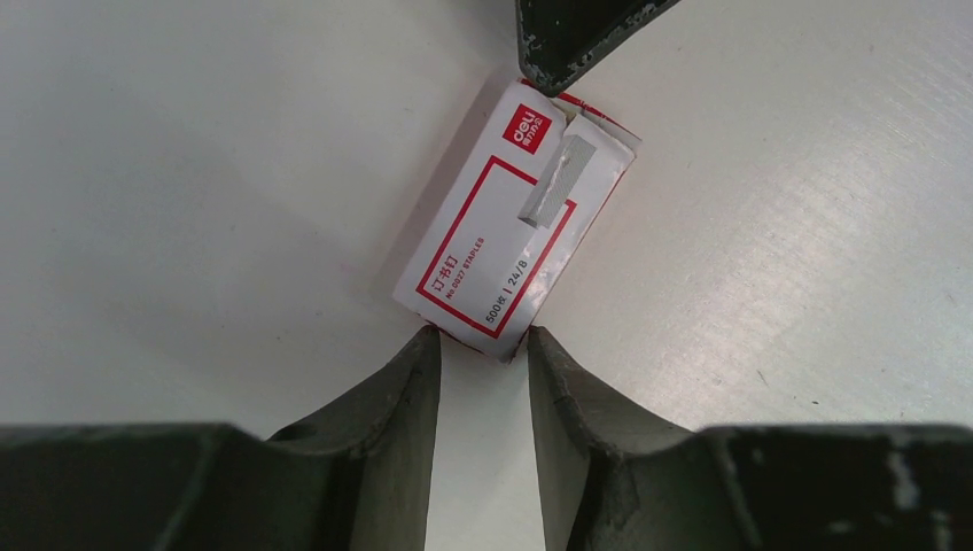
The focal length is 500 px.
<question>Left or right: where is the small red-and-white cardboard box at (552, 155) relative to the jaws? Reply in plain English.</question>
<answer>For alignment with the small red-and-white cardboard box at (552, 155), the direction of travel is right.</answer>
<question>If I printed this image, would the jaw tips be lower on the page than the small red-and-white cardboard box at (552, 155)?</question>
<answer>Yes.</answer>
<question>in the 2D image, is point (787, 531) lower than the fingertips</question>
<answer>Yes.</answer>
